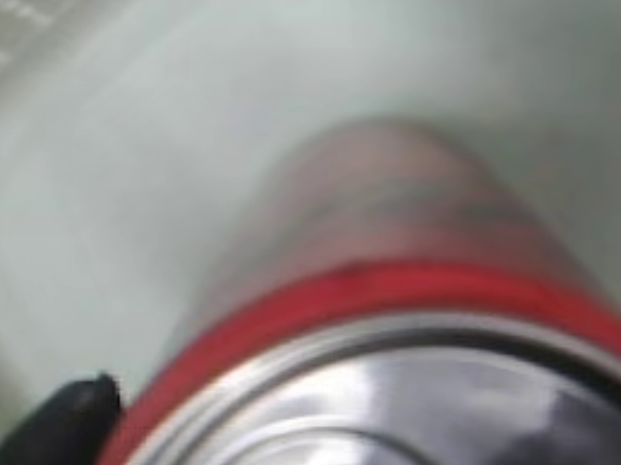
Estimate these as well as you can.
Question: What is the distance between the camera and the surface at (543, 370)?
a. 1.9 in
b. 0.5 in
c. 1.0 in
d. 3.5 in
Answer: d.

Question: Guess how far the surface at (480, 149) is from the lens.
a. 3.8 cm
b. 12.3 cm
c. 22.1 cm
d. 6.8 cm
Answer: c.

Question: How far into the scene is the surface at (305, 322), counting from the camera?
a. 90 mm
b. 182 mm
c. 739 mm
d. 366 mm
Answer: a.

